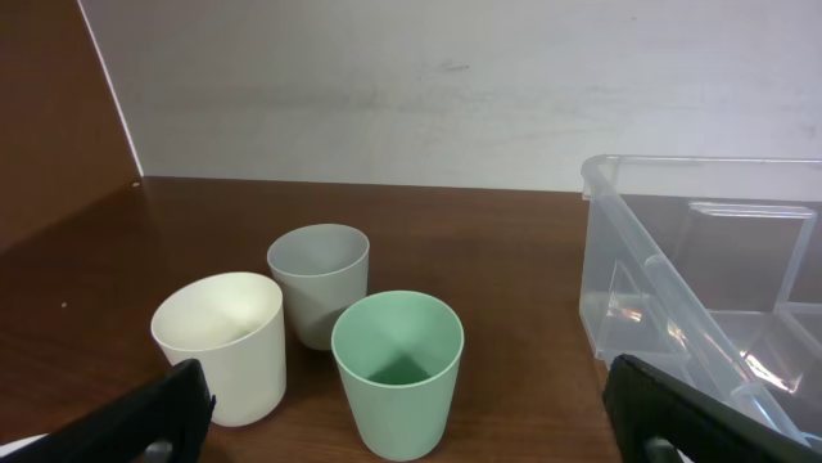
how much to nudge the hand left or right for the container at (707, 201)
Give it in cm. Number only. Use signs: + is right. 24.4
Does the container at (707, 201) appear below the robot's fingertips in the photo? no
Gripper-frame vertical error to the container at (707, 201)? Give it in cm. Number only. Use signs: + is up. -5.5
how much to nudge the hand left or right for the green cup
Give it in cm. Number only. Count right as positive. -0.9
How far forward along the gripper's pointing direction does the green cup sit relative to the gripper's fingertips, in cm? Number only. 15.5
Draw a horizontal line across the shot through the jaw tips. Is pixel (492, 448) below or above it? below
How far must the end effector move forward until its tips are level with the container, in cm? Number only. 24.9
